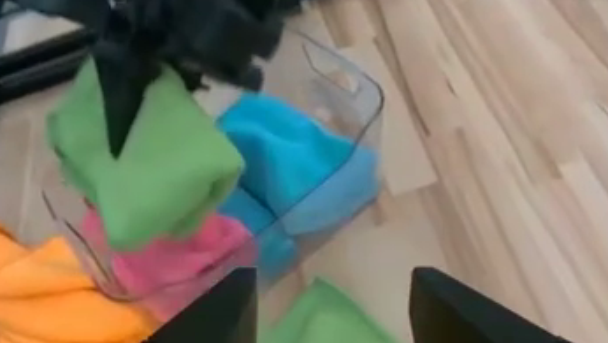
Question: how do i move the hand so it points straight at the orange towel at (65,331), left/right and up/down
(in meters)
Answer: About 0.197 meters to the left and 0.221 meters down.

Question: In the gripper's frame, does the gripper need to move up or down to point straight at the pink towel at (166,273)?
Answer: To aim directly at the pink towel at (166,273), the end effector must shift, in its own frame, down.

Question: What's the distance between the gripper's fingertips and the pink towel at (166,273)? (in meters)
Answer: approx 0.317 meters

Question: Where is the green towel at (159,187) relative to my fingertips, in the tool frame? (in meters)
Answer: The hand-frame displacement from the fingertips to the green towel at (159,187) is 0.093 meters to the left, 0.070 meters down and 0.247 meters forward.

